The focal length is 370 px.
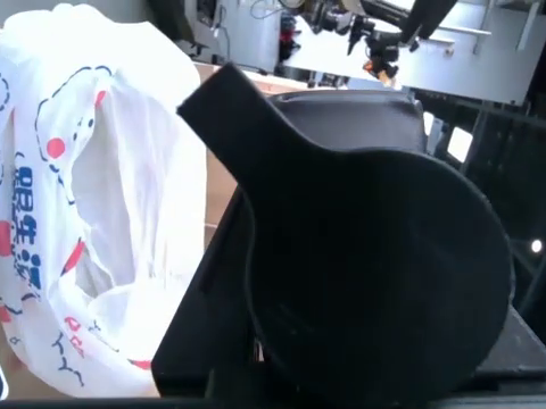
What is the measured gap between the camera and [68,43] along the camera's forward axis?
26.0 cm

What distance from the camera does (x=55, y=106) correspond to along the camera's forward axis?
0.254 metres

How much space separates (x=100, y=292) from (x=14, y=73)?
26.0cm

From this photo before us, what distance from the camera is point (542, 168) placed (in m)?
3.389

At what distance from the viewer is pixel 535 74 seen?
3.513 metres

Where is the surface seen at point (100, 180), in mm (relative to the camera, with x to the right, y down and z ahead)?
(-184, -26, 402)

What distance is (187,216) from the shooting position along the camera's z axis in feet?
1.436

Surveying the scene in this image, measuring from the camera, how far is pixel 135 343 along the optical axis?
1.279ft

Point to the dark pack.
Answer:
(360, 119)

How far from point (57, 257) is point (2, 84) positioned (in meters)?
0.122

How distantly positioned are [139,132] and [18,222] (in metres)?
0.159

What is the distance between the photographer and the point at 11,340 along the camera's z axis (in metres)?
0.315

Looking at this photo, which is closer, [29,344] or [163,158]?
[29,344]

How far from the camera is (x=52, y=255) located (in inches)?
10.63

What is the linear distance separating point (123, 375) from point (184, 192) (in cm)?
19.3

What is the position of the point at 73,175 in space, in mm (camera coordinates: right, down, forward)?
(-189, -28, 358)

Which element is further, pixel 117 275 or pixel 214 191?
pixel 214 191

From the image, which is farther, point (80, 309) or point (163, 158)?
point (163, 158)

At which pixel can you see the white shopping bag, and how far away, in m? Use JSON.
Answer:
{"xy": [98, 194], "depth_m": 0.403}
